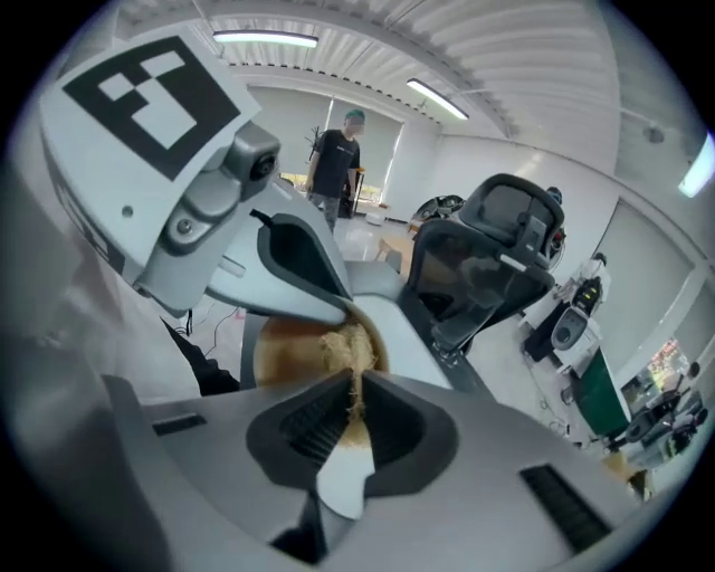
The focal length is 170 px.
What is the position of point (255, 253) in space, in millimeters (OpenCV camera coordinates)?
(-57, -19, 83)

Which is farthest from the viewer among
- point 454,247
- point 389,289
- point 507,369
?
point 507,369

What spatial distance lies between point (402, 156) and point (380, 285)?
13.971 ft

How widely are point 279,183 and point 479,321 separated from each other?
36.7cm

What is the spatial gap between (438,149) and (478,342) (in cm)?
443.4

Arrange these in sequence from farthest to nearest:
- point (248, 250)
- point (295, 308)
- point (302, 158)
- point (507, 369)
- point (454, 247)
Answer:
point (302, 158), point (507, 369), point (454, 247), point (295, 308), point (248, 250)

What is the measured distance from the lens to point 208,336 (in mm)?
935

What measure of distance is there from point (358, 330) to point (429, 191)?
4.654 metres

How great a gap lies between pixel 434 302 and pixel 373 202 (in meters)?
3.739

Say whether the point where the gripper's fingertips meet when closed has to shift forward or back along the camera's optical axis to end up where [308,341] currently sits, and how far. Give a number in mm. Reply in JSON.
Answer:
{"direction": "forward", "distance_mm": 28}

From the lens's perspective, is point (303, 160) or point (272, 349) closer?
point (272, 349)

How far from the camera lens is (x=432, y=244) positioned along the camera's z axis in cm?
45.7

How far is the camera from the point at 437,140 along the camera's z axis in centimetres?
315.9

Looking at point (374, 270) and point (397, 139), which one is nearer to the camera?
point (374, 270)

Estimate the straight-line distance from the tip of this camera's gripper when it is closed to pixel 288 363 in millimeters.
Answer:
60

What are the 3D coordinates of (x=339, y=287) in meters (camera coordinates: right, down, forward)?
(-0.017, 0.001, 0.134)

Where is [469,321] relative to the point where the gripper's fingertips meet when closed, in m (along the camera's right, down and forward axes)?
(0.218, 0.013, 0.181)

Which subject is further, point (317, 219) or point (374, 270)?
point (374, 270)

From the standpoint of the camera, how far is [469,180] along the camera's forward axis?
278.5 cm

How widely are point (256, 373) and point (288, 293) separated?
8.9cm

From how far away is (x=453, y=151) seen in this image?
2960mm

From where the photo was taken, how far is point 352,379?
0.106 meters

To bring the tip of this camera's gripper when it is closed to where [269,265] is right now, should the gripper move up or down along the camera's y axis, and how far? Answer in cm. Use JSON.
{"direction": "up", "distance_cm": 6.5}

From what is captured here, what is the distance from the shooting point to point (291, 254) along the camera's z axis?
0.425 ft

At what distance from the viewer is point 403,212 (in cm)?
419.1

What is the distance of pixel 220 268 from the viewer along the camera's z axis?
0.068 metres

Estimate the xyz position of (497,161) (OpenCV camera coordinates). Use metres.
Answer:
(2.598, -2.371, 2.202)
